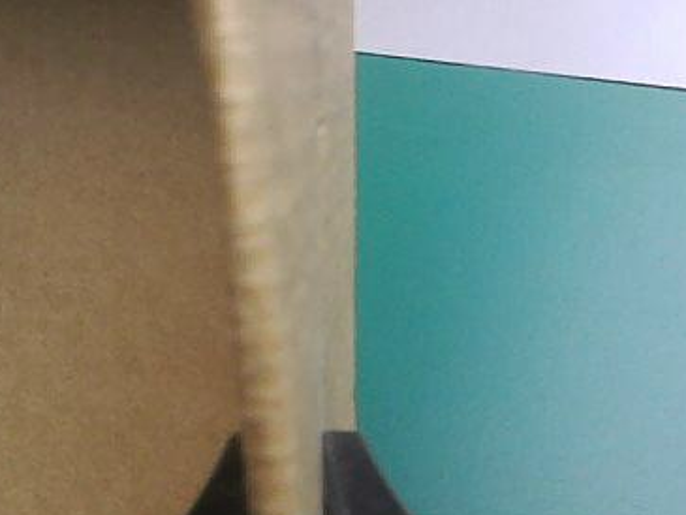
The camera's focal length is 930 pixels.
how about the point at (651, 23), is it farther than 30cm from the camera Yes
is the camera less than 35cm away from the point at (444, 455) No
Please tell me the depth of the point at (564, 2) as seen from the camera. 58.6cm
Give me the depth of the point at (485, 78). 57.5cm
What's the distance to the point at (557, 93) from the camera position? 55.9cm
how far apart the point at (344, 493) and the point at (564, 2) 53.7cm
